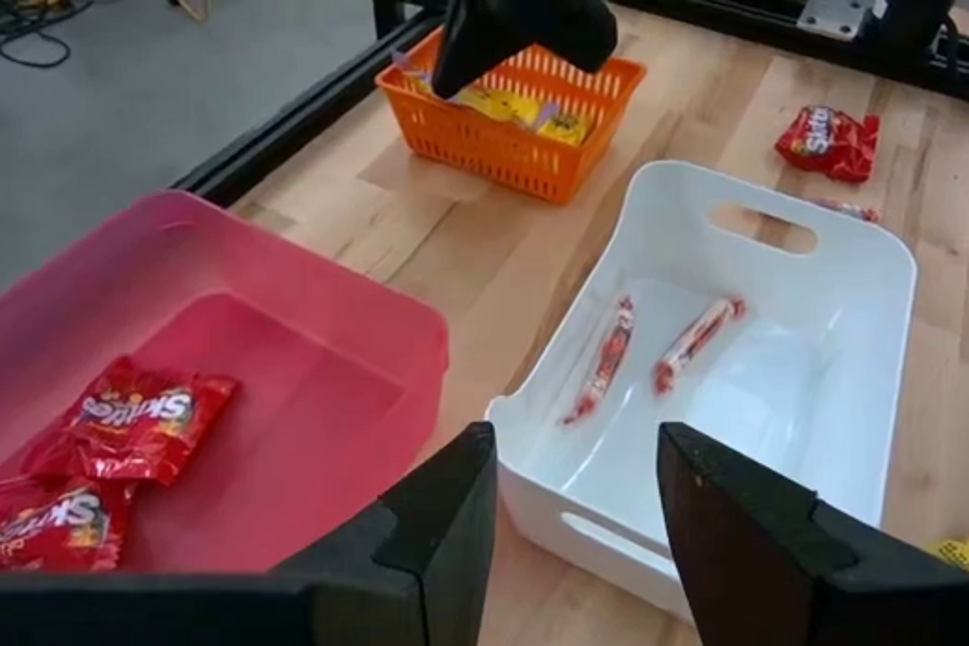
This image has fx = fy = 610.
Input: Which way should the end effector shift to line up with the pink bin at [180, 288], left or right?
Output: left
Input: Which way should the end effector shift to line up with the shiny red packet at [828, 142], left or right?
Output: right
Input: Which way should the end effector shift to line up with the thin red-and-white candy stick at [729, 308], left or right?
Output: right
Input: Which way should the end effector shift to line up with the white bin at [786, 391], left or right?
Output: right
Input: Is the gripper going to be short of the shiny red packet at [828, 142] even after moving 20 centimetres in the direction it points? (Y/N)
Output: Y
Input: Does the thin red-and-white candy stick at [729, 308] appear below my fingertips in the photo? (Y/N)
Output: N
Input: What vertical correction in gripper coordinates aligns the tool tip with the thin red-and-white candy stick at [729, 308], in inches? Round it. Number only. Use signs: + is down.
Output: 2
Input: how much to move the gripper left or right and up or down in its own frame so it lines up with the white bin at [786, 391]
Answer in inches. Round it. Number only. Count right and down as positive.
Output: 5, 3
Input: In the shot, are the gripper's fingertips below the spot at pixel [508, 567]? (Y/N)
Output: N
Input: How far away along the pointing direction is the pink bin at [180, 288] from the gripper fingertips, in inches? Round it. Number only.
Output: 9
